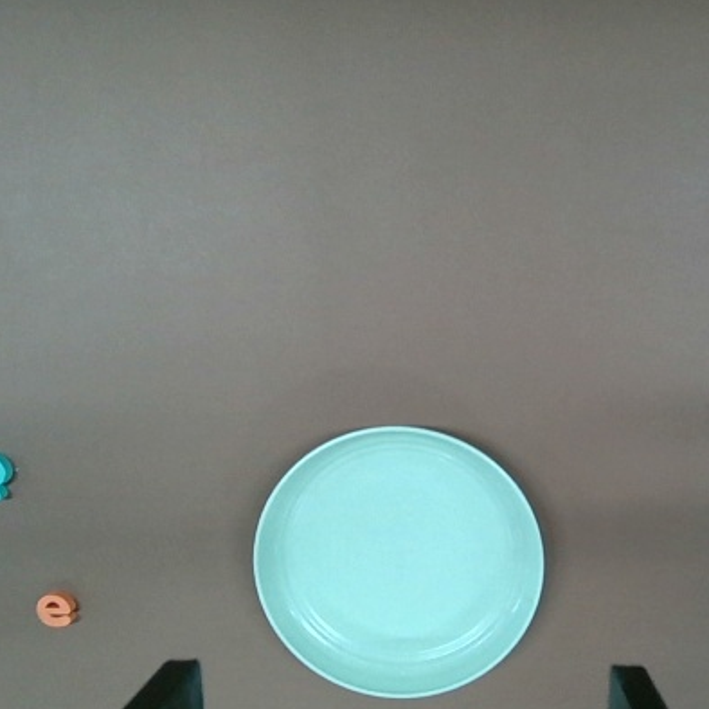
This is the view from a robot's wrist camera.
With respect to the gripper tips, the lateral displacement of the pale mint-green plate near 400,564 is 2.7 centimetres left.
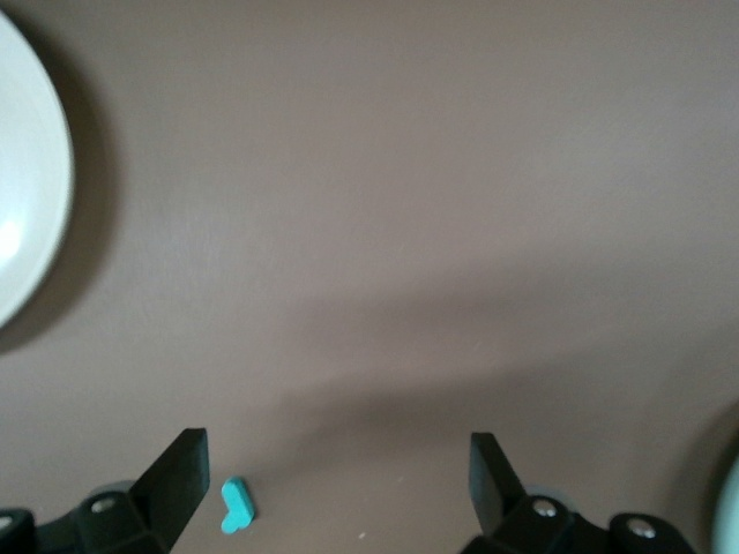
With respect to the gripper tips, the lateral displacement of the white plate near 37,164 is 16.3 centimetres left.
